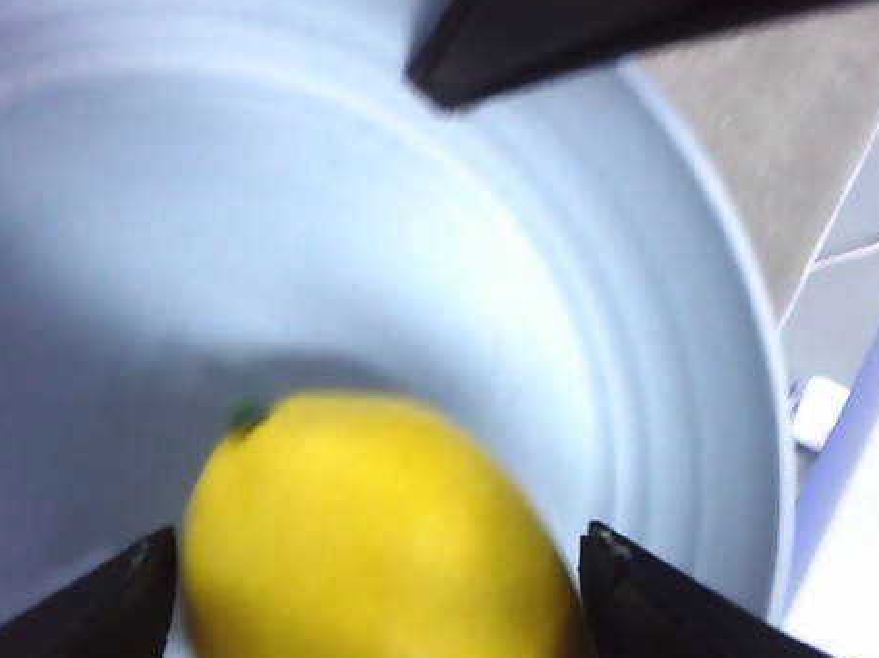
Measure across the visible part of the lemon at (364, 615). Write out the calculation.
Actual size ≈ 5.6 cm
Opposite edges: (186, 615), (578, 615)
Size in the image = 578 − 186 = 392 px
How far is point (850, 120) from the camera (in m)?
0.305
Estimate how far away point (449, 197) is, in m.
0.196
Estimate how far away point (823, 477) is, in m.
0.289
